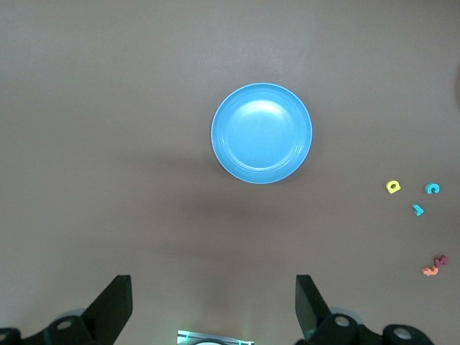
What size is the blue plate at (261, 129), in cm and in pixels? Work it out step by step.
True size ≈ 19.7 cm
Opposite edges: (211, 133), (312, 133)
Apparent size = 312 - 211 = 101 px
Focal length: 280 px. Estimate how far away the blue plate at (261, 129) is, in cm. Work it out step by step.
Distance from the camera = focal length · true size / apparent size = 280 · 19.7 / 101 = 54.6 cm
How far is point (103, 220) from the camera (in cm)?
62.8
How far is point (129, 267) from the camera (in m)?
0.655
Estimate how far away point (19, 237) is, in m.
0.646
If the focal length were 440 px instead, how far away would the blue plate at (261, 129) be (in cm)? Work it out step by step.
Distance from the camera = focal length · true size / apparent size = 440 · 19.7 / 101 = 85.8 cm
